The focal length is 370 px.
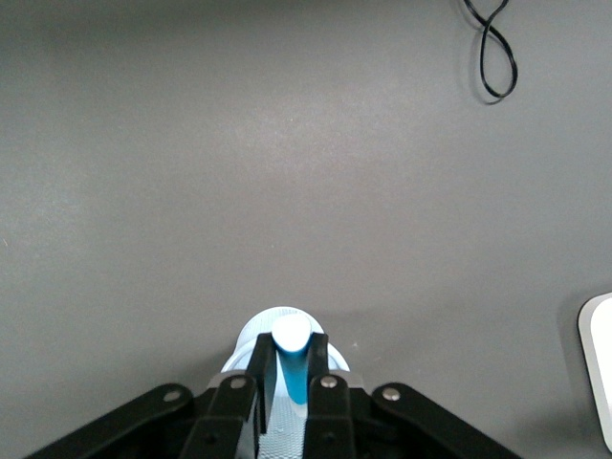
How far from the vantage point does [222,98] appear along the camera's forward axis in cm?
32.5

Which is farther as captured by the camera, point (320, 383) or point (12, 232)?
point (12, 232)

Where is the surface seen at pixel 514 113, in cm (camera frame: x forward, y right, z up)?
(36.3, 20.4, 11.6)

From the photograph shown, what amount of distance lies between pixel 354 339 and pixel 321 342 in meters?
0.20

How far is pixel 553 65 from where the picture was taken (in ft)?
1.21

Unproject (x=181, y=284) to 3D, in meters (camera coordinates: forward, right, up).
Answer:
(0.318, -0.110, -0.046)

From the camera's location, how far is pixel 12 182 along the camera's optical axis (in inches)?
11.85

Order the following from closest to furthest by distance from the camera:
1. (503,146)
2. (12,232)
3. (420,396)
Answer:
1. (420,396)
2. (12,232)
3. (503,146)

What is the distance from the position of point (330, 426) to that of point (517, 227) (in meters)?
0.34

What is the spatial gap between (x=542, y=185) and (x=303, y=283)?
258 mm

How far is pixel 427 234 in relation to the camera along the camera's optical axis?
13.72 inches

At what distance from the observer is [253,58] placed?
0.33 m

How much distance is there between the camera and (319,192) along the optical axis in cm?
33.5

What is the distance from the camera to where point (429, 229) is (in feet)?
1.15

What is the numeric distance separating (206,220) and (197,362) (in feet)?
0.41

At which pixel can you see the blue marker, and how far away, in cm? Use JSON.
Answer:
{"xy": [294, 376], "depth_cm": 16.2}

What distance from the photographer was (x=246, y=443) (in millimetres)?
100

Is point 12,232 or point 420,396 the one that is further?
point 12,232
